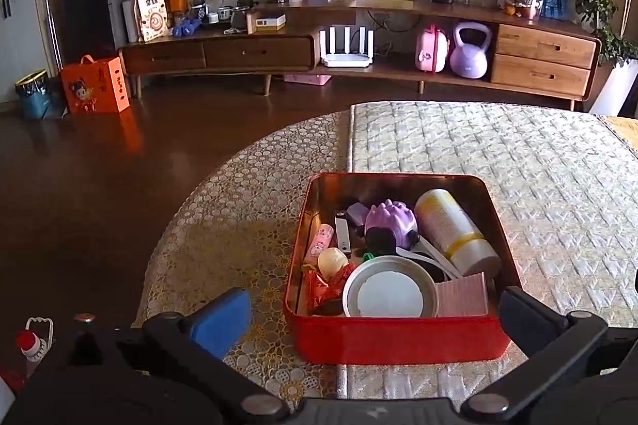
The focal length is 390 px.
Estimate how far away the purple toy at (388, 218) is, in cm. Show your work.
Physical span ≈ 4.7 cm
Endpoints: (370, 210), (415, 231)
Apparent span = √((415 - 370)² + (231 - 210)²) = 50 px
Distance from the camera = focal length · physical span / apparent span = 390 · 4.7 / 50 = 36.7 cm
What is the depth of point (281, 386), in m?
0.276
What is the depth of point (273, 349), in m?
0.304
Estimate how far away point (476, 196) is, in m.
0.403
